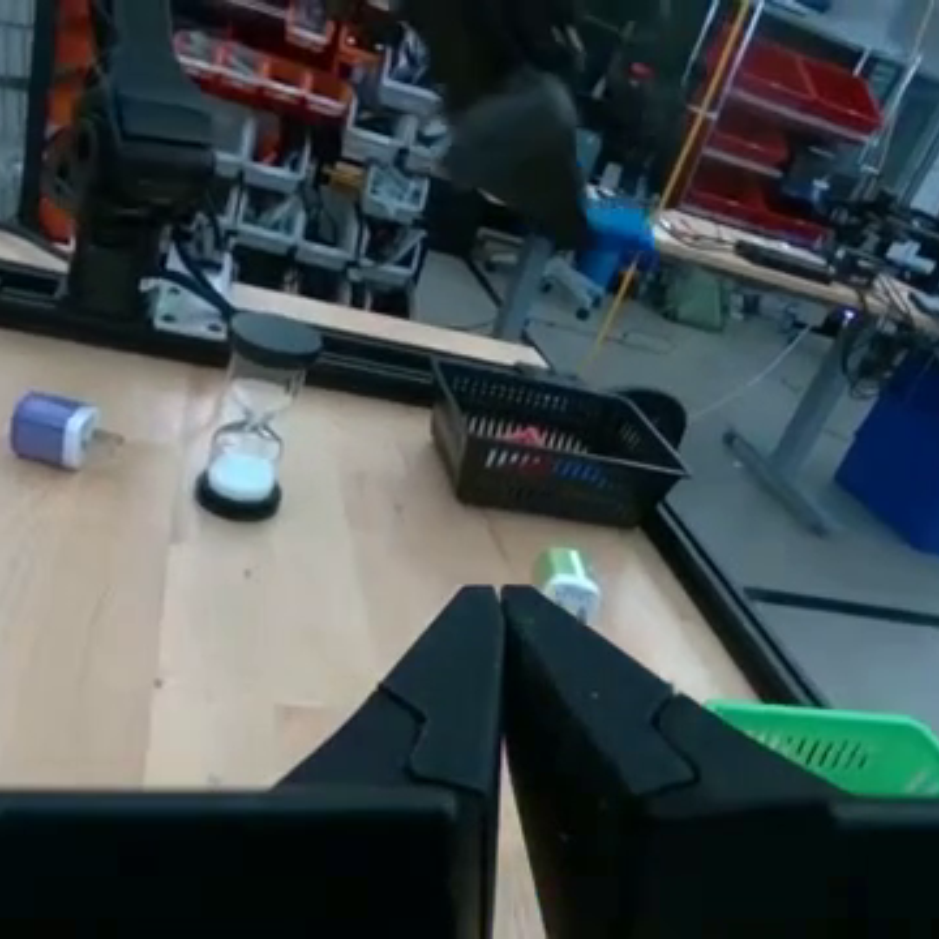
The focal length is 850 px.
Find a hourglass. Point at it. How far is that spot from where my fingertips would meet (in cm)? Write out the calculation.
Where the fingertips would meet: at (495, 617), depth: about 10.9 cm
Hourglass: at (272, 342), depth: about 40.5 cm
Forward = object depth - fingertip depth = 40.5 - 10.9 = 29.6 cm
Right of the fingertips: about -7.8 cm
Down from the fingertips: about -8.1 cm
Total distance = sqrt(forward^2 + right^2 + down^2) = sqrt(29.6^2 + (-7.8)^2 + (-8.1)^2) = 31.7 cm
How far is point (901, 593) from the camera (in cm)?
255.9
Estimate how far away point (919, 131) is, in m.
4.720
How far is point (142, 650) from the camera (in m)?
0.341
